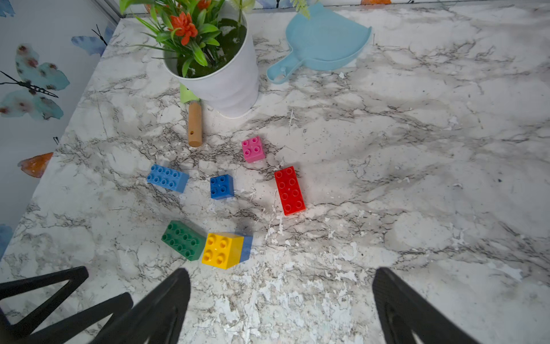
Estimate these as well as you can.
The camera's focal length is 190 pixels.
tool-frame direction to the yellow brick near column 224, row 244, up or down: down
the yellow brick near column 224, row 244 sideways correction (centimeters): left 6.0
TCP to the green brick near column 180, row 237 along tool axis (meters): 0.160
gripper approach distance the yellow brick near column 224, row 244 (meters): 0.099
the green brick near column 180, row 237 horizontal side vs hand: left
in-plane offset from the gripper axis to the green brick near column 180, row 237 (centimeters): left 15.0 / down 13.1
